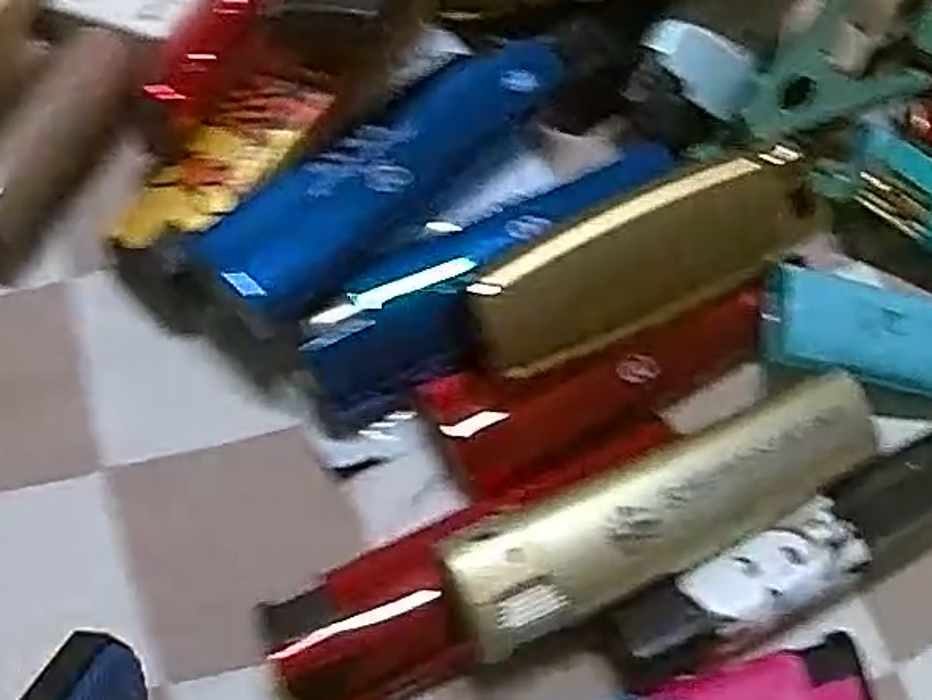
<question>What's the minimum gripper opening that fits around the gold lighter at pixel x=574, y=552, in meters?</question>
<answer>0.019 m</answer>
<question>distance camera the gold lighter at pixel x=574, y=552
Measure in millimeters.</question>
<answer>144 mm</answer>
